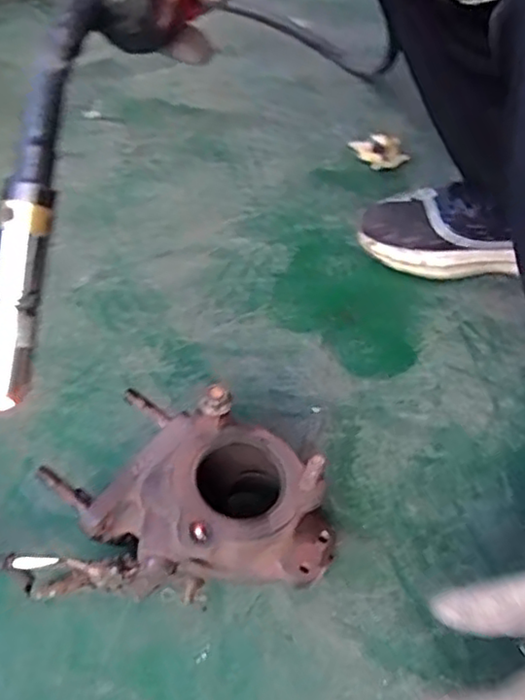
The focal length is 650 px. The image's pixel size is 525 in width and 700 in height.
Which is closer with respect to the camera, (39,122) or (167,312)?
(39,122)

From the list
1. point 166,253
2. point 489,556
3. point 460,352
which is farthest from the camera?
point 166,253

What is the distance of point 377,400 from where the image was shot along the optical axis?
1.838ft

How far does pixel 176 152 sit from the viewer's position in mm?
857

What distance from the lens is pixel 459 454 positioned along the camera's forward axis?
516 mm

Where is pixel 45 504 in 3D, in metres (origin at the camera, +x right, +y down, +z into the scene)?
(-0.159, 0.117, 0.487)

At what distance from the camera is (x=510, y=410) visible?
54.8 centimetres

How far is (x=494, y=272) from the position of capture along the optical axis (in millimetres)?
672

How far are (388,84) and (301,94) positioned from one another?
12.6 cm

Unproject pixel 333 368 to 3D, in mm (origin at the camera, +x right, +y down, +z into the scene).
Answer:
(68, 20, 588)

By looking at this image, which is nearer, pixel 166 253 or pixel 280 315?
pixel 280 315

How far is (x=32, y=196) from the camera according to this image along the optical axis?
323 millimetres

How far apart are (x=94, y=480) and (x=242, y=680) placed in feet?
0.633

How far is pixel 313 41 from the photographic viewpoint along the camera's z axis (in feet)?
3.542

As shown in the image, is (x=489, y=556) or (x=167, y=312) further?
(x=167, y=312)

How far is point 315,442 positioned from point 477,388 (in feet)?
0.524

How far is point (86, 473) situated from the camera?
0.508 m

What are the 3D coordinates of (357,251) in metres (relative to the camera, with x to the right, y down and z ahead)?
(0.106, -0.103, 0.708)

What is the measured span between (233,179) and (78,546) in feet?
1.625

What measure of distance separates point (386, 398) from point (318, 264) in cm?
19.2

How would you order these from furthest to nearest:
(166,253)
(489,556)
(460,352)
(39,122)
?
1. (166,253)
2. (460,352)
3. (489,556)
4. (39,122)

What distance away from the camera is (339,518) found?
1.565ft

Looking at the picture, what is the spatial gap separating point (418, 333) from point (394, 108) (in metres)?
0.451
